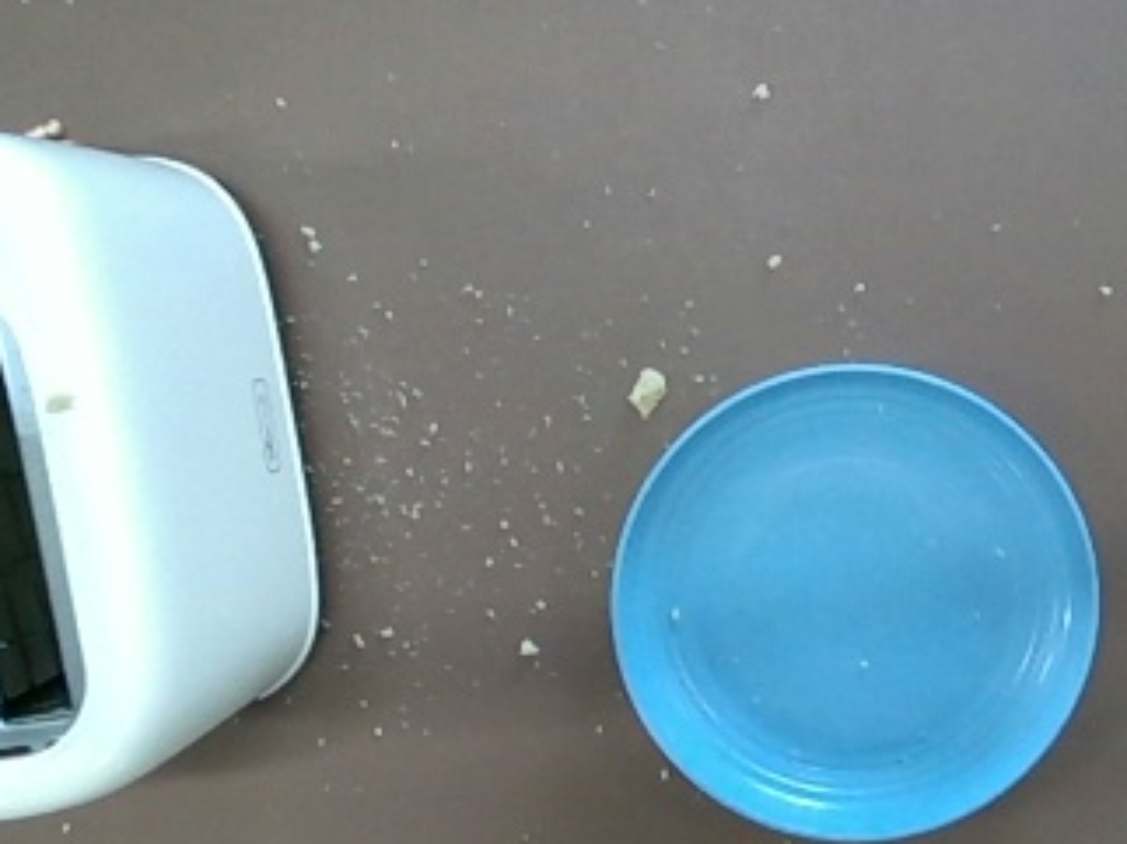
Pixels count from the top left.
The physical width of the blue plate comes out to 20 cm.
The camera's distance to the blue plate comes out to 57 cm.
